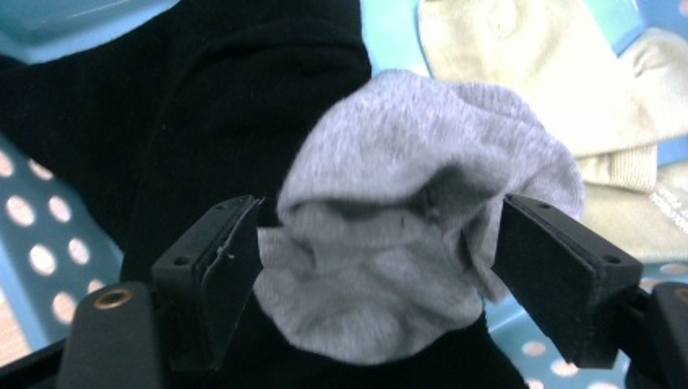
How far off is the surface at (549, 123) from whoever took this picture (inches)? Approx. 6.1 inches
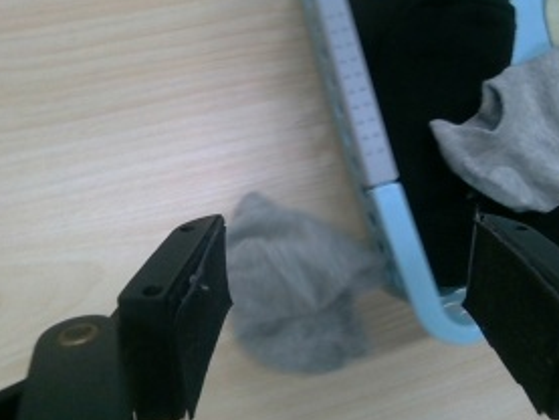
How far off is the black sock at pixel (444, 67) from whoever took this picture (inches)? Approx. 9.4 inches
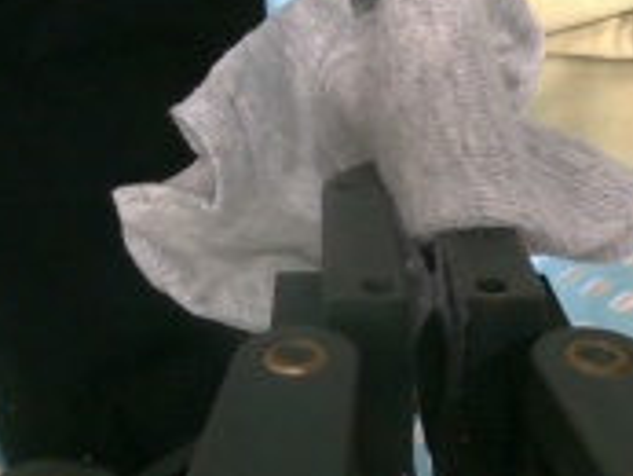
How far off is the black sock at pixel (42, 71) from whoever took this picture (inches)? Approx. 8.2 inches
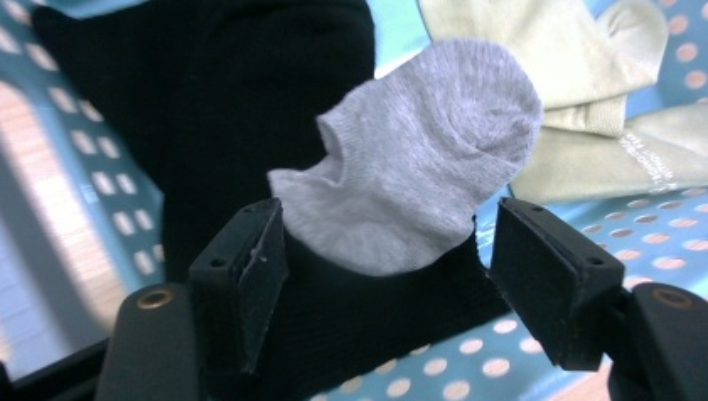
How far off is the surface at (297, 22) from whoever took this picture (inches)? Approx. 5.9 inches
